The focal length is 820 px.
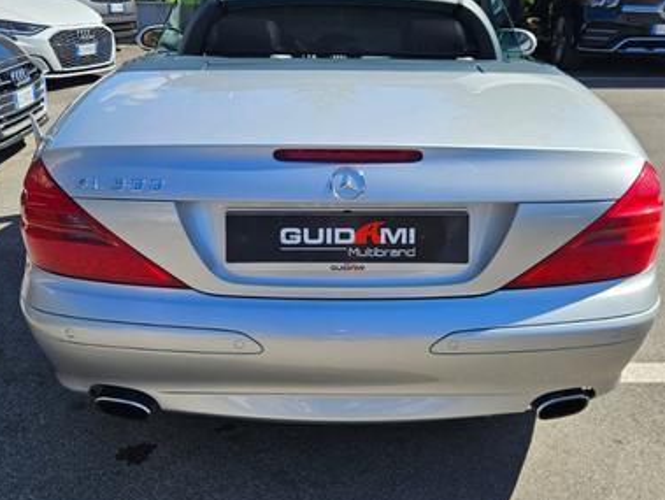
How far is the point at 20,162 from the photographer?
250 inches

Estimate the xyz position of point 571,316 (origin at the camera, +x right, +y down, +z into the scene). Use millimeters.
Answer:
(641, 179, 2180)

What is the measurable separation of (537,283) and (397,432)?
98 cm

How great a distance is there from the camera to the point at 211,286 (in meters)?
2.18

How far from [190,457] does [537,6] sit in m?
11.3

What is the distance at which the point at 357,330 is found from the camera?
6.98 ft

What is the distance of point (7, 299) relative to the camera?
3.95m

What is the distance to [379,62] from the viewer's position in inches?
118

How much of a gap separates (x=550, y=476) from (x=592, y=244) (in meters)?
0.91

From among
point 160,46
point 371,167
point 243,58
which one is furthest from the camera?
point 160,46

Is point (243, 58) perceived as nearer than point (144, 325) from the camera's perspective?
No

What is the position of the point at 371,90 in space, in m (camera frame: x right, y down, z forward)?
(0.12, -0.50, 2.53)

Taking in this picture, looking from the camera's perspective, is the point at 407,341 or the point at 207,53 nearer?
the point at 407,341

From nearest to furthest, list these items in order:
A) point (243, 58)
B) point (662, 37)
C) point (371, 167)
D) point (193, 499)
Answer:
point (371, 167) < point (193, 499) < point (243, 58) < point (662, 37)

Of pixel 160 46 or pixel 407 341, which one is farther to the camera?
pixel 160 46

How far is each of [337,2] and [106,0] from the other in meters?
9.47

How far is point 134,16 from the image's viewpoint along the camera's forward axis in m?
12.7

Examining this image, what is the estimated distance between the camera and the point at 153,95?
99.1 inches

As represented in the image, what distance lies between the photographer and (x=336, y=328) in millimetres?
2128

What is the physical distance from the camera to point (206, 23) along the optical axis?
342cm

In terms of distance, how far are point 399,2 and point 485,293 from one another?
1699 millimetres

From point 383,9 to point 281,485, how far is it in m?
2.01

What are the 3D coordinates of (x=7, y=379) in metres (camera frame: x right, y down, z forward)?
(-1.27, 0.51, 3.24)
